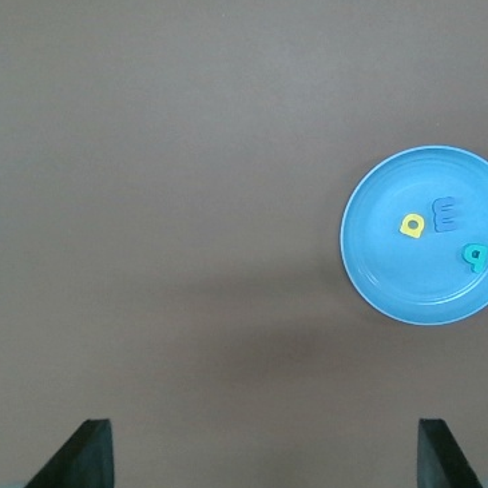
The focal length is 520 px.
Q1. tool tip to the blue plate at <433, 222>, distance please
A1. approx 44.4 centimeters

